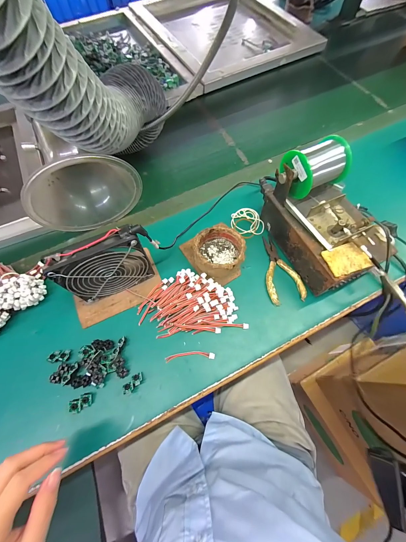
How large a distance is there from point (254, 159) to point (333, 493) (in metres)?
1.098

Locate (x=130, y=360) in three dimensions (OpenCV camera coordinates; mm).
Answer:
(-110, 136, 336)

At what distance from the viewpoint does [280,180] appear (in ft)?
1.121

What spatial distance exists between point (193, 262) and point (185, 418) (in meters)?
0.346

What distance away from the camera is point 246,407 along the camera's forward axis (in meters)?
0.487

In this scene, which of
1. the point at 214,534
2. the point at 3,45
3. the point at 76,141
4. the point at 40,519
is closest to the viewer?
the point at 3,45

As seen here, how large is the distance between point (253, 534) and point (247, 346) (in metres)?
0.191

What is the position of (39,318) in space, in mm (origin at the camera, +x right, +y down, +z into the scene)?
(-271, 79, 367)

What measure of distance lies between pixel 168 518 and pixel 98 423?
13.7 cm

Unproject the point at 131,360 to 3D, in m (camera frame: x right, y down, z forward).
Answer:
(-0.108, 0.136, 0.336)

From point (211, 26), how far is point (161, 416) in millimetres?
1086

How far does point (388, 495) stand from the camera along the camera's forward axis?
26.0 cm

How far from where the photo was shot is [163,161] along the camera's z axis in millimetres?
526

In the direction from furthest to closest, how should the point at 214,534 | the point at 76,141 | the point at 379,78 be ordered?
the point at 379,78
the point at 76,141
the point at 214,534

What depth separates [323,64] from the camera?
2.205 feet

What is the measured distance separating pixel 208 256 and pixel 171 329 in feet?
0.470

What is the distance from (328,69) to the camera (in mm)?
663

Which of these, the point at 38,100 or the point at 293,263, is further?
the point at 293,263

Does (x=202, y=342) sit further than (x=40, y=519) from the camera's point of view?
Yes

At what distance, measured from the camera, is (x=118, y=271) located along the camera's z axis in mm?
329

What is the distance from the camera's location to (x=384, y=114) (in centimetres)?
56.4

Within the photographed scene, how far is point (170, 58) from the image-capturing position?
25.96 inches

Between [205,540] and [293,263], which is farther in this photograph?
[293,263]
